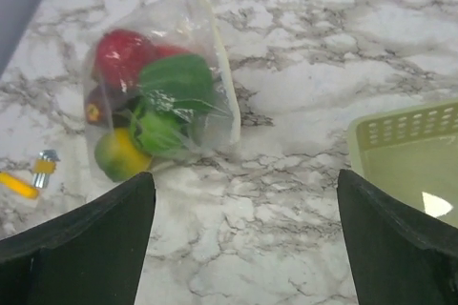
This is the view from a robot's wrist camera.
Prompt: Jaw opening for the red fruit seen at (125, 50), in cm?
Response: 6.5 centimeters.

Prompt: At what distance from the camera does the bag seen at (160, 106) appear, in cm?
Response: 42.4 centimeters.

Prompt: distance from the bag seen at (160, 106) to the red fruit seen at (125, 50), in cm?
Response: 8.7 centimeters.

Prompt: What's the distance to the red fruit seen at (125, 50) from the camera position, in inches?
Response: 17.7 inches.

